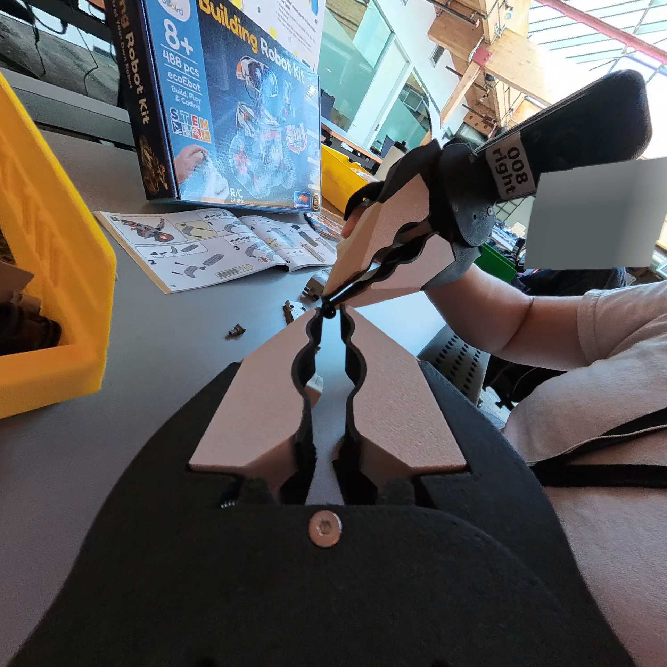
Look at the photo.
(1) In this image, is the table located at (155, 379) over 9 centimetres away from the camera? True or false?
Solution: true
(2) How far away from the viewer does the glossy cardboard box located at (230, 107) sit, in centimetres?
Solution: approximately 35 centimetres
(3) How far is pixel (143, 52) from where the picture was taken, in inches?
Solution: approximately 11 inches
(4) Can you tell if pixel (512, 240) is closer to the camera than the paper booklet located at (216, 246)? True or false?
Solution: false
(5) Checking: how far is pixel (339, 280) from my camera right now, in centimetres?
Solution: approximately 16 centimetres
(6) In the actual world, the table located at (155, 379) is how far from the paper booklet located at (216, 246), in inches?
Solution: approximately 8 inches
